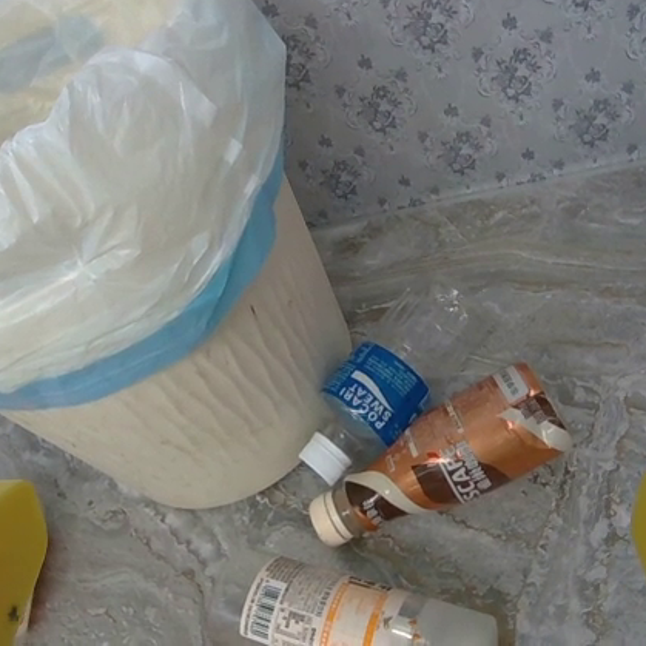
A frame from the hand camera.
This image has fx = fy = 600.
Prompt: Panning which way, right or left, would bring the brown-labelled bottle at (454, 454) through the centre of the view before it exits?
Response: right

Prompt: Does nudging the white-labelled bottle at (353, 615) toward the right edge of the picture mean closing in on the brown-labelled bottle at (454, 454) sideways?
Response: yes

Prompt: With y measured downward from the top of the image, whose center has the lower y number, the white-labelled bottle at (353, 615) or the blue-labelled bottle at (376, 387)?
Response: the blue-labelled bottle

